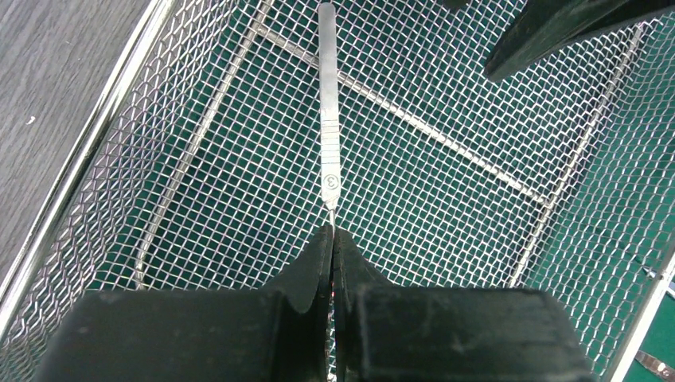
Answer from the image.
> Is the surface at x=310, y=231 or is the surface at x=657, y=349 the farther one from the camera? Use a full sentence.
Checking the surface at x=310, y=231 against the surface at x=657, y=349, the farther from the camera turns out to be the surface at x=657, y=349.
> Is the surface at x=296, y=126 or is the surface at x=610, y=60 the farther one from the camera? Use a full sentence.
Checking the surface at x=296, y=126 against the surface at x=610, y=60, the farther from the camera turns out to be the surface at x=610, y=60.
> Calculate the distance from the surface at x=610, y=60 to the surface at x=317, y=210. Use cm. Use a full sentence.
The distance from the surface at x=610, y=60 to the surface at x=317, y=210 is 21.0 centimeters.
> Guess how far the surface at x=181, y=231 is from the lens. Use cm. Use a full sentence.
Seen from the camera, the surface at x=181, y=231 lies at a depth of 17.8 centimeters.
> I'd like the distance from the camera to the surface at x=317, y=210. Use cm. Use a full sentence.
The picture puts the surface at x=317, y=210 at a depth of 19.1 centimeters.
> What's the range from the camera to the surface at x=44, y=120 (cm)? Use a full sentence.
From the look of it, the surface at x=44, y=120 is 16.1 centimeters from the camera.
